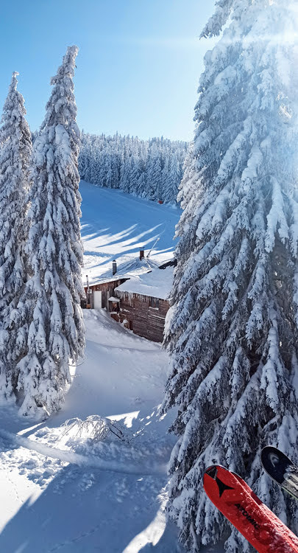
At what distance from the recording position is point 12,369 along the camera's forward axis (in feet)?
53.1

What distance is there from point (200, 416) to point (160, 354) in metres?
15.6

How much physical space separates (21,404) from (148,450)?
6.54m

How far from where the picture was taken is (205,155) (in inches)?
323

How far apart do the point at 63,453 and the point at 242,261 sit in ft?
33.7

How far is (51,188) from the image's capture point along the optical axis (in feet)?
50.2

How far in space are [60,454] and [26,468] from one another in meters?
1.44

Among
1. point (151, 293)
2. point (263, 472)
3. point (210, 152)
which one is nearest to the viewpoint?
point (263, 472)

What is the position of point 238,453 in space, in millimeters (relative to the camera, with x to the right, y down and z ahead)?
(1928, 3785, 7367)

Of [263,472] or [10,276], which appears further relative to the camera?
[10,276]

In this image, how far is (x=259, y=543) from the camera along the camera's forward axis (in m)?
3.89

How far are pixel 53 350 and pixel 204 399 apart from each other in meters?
9.36

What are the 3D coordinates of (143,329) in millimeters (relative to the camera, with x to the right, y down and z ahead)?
(-454, 4117, 26469)

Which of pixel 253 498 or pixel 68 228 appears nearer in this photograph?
pixel 253 498

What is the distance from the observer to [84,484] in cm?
1132

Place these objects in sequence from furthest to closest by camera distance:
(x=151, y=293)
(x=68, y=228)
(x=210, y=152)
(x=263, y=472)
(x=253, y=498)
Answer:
(x=151, y=293)
(x=68, y=228)
(x=210, y=152)
(x=263, y=472)
(x=253, y=498)

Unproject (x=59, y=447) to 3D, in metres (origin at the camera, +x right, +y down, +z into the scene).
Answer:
(-3.45, 6.64, 13.30)

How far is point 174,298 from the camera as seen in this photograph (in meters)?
11.5

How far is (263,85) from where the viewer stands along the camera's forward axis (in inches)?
277

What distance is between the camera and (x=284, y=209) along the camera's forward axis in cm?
747

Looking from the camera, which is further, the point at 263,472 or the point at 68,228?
the point at 68,228

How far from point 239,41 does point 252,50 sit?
50 centimetres

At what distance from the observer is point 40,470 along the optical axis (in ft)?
38.9
